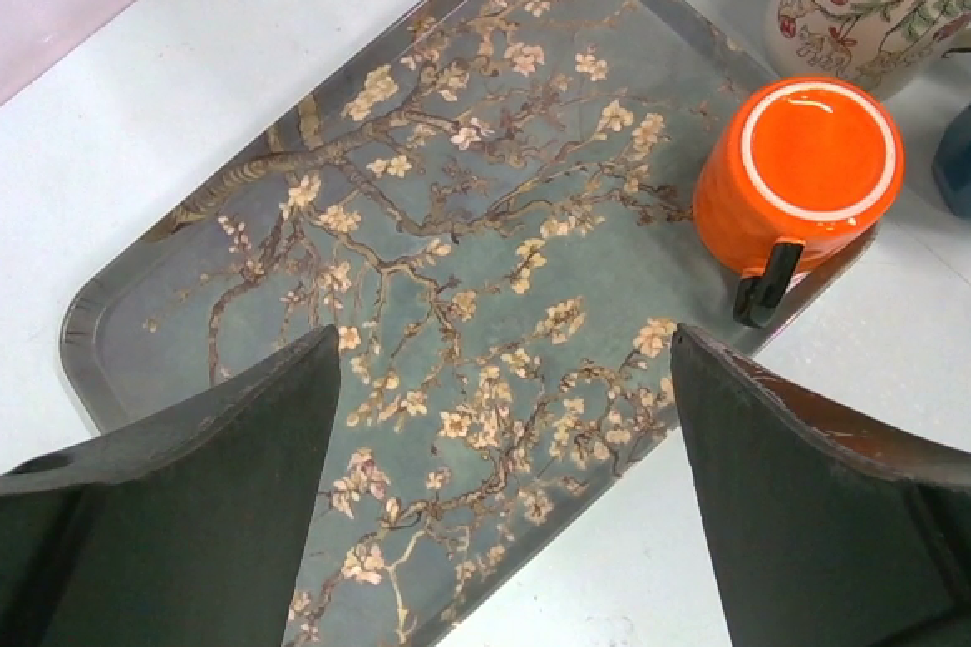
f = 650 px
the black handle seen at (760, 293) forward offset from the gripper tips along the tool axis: 0.111 m
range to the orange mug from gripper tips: 0.215 m
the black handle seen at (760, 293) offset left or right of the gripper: right 0.125 m
